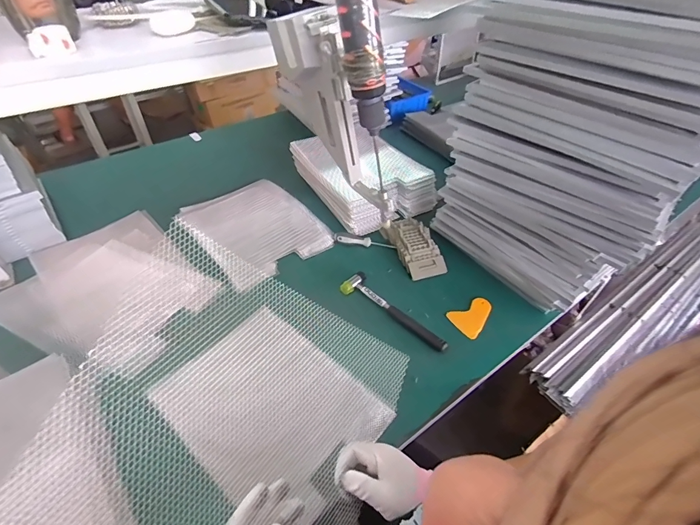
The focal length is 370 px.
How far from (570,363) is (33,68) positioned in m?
1.130

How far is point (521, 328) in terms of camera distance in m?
0.722

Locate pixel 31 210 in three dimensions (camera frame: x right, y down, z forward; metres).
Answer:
(-0.675, -0.111, 0.783)

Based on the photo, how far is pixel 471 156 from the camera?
67.0cm

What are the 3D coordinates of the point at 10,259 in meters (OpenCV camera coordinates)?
(-0.720, -0.007, 0.783)

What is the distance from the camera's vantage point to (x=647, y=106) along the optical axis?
0.449 m

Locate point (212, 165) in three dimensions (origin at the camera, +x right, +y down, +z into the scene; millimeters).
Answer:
(-480, -339, 1288)

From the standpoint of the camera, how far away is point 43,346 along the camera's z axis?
0.658m

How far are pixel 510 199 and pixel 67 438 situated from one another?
68.0 cm

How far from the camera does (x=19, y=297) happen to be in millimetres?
730

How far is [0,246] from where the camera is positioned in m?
0.766

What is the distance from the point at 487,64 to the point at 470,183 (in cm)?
20.8

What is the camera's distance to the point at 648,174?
0.482m

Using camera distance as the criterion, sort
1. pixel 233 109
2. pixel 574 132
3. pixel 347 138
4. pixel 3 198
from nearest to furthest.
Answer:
1. pixel 347 138
2. pixel 574 132
3. pixel 3 198
4. pixel 233 109

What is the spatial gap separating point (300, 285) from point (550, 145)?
51.9cm

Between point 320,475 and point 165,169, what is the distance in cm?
118.1

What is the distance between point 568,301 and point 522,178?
0.811ft

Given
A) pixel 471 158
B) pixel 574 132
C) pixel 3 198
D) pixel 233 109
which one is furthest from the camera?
pixel 233 109

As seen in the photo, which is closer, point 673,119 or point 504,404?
point 673,119

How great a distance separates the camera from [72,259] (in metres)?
0.823

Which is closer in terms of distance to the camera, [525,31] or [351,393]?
[351,393]

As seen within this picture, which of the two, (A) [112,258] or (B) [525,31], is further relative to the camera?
(A) [112,258]

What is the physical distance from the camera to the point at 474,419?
1.242 m
